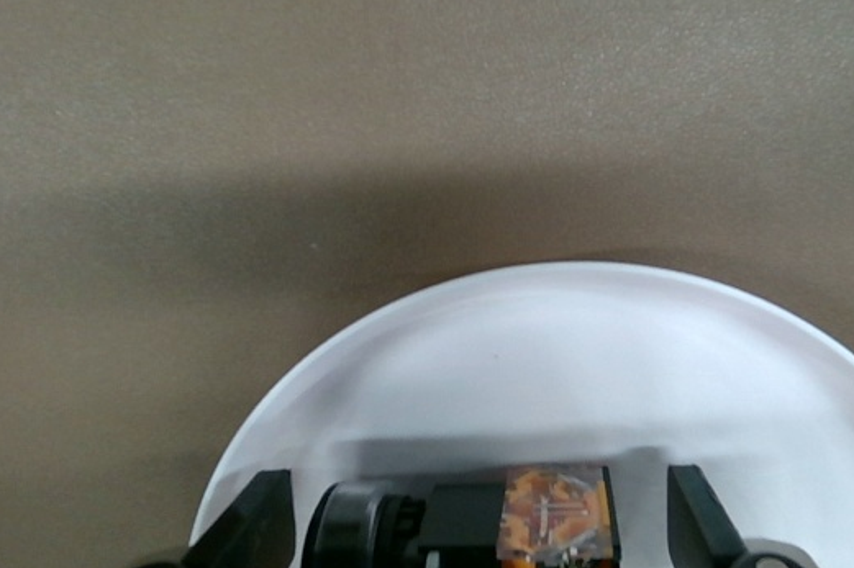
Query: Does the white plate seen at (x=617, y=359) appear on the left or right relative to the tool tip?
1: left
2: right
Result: 2
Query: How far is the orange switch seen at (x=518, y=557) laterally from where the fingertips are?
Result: right by 10 millimeters
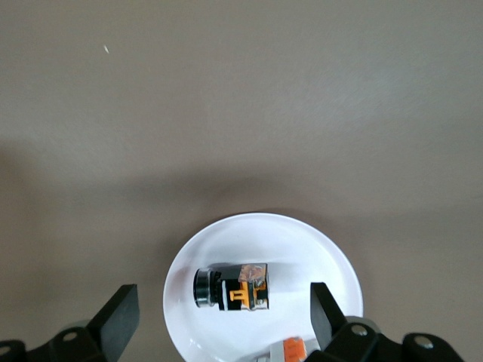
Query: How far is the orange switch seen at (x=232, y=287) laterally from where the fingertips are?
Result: right by 3 millimeters
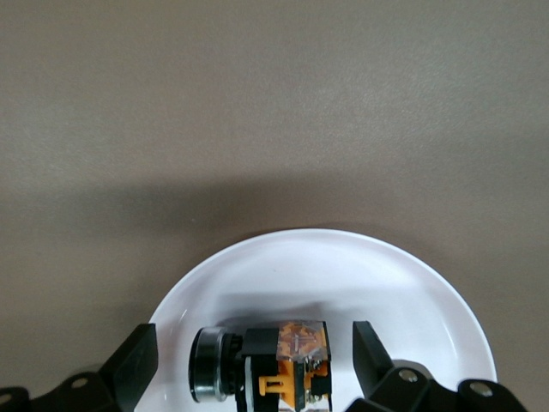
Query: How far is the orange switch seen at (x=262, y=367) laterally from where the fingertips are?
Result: right by 4 millimeters
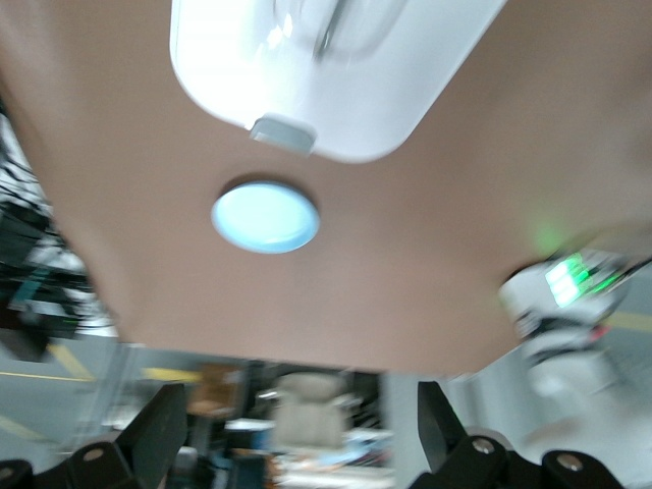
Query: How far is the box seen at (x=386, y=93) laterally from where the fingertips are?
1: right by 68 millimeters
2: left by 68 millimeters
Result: 1
